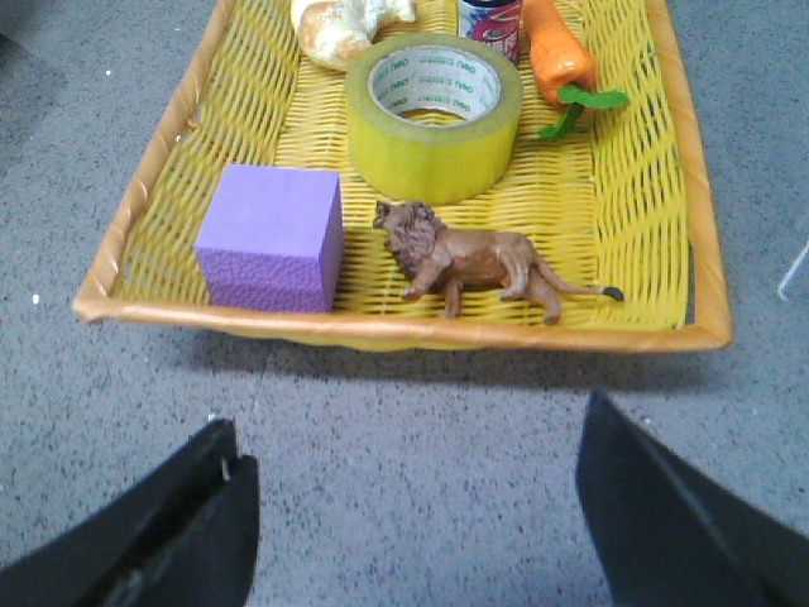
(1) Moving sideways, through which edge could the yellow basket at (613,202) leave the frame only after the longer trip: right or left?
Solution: left
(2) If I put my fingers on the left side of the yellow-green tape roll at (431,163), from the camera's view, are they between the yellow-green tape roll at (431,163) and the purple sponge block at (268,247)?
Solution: yes
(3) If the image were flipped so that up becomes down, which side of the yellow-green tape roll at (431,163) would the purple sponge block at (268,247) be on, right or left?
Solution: left
